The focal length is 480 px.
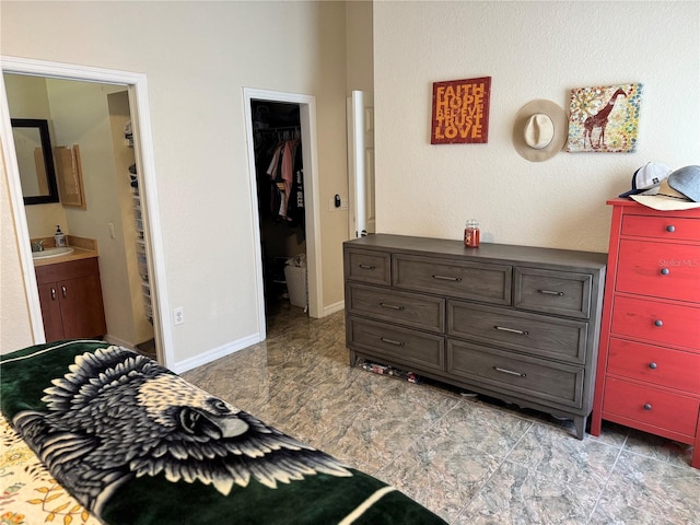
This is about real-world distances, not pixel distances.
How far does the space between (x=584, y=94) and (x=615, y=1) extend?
0.48 metres

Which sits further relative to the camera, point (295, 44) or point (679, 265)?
point (295, 44)

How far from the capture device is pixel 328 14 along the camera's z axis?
427 cm

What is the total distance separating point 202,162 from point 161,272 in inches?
33.6

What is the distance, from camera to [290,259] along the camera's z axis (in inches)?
201

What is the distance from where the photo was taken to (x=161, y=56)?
10.4ft

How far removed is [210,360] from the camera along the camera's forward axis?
371 cm

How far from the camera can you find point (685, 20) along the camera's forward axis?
2357 millimetres

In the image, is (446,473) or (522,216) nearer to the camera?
(446,473)

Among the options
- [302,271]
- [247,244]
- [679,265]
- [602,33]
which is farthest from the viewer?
[302,271]

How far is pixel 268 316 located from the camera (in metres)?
4.77

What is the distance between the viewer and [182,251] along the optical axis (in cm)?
343

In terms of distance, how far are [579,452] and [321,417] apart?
141 cm

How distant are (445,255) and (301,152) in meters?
2.29

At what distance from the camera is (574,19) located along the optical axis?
267 cm

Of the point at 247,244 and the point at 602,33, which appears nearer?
the point at 602,33

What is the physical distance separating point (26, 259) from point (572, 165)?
318cm

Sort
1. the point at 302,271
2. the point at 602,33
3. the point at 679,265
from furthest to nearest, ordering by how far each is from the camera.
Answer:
the point at 302,271 → the point at 602,33 → the point at 679,265

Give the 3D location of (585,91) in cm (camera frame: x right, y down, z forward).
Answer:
(131, -95, 266)

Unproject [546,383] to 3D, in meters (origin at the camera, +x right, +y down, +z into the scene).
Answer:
(1.08, 0.67, 2.62)

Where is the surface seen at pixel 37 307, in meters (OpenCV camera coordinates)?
(-1.82, 0.26, 2.78)

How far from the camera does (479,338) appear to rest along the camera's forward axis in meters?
2.83

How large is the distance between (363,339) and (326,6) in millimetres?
2961
